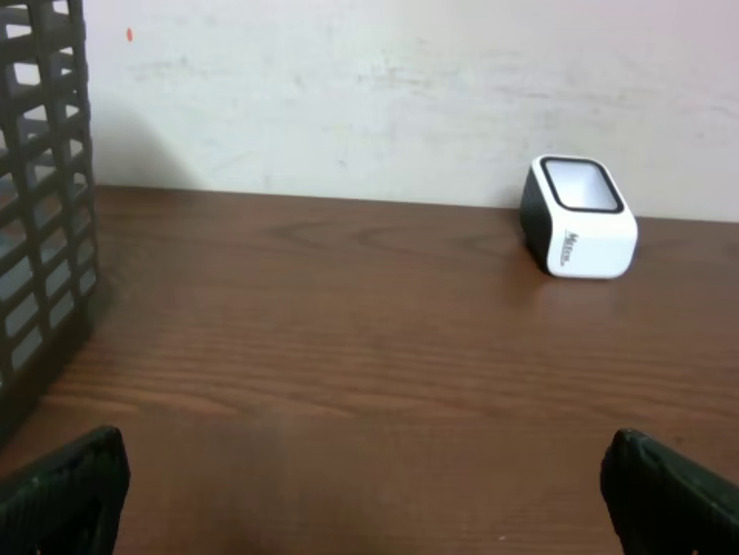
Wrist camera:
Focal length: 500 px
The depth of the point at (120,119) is 551 mm.
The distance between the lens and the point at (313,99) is 549 mm.
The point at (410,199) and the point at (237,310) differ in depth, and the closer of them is the point at (237,310).
